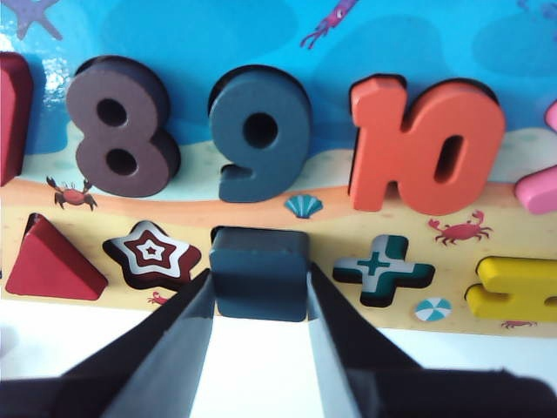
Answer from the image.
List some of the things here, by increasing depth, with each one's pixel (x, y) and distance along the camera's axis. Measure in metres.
- dark red puzzle piece: [16, 79], 0.104 m
- orange number ten: [440, 156], 0.114 m
- pink puzzle piece: [537, 192], 0.114 m
- yellow puzzle piece: [512, 288], 0.134 m
- red triangle block: [47, 264], 0.140 m
- green cross block: [386, 269], 0.147 m
- red star block: [147, 257], 0.151 m

